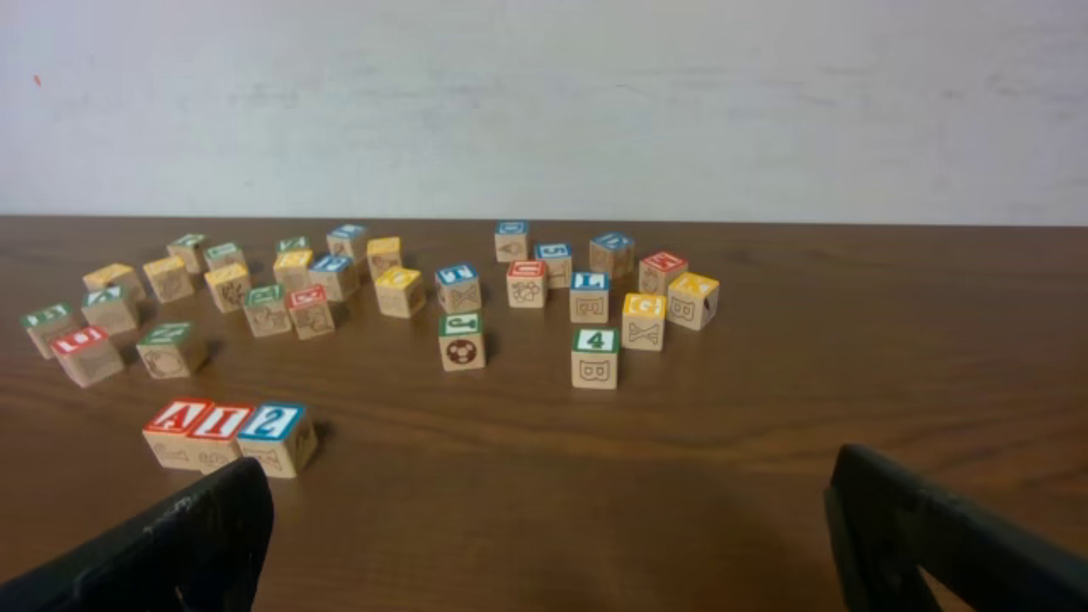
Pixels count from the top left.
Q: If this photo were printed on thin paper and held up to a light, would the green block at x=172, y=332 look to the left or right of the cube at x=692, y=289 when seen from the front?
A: Left
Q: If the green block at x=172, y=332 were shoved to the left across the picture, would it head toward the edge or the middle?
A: The edge
